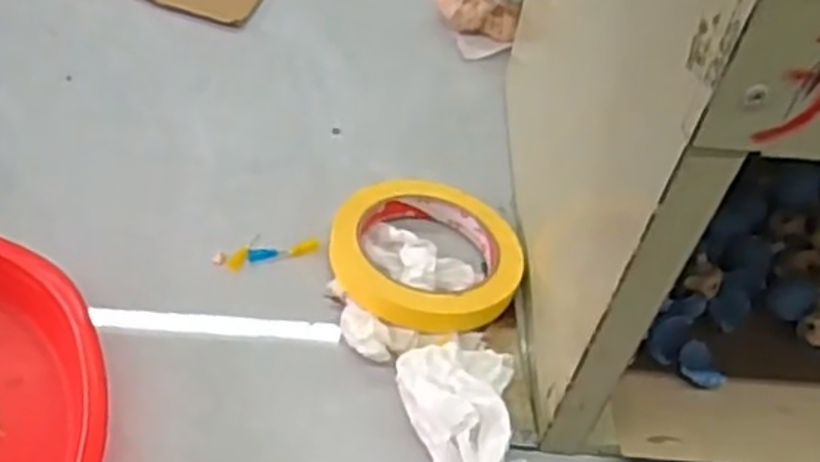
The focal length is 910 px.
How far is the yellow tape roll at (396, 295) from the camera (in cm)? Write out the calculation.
Edge pixels: (327, 257), (524, 257)
Physical size ≈ 11.2 cm
Size in the image = 524 - 327 = 197 px
Distance from the camera = focal length × physical size / size in the image = 910 × 11.2 / 197 = 51.7 cm
